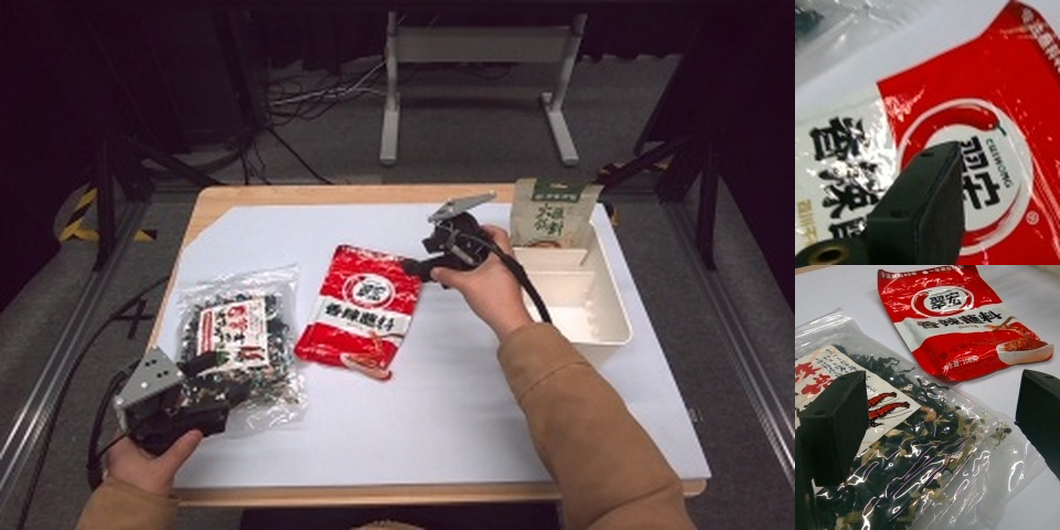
Query: Is the packet at (1035, 161) more than 4.5 inches from where the picture was taken? Reply YES or NO.
Result: YES
Query: Where along the depth axis is the point at (850, 205), counting from the camera (inches)? Answer in a sentence.
Result: I'd say 8.2 inches.
Query: What depth would a depth sensor at the camera report for the point at (846, 250) (inches)? Answer in a sentence.
Result: It's about 2.8 inches away.
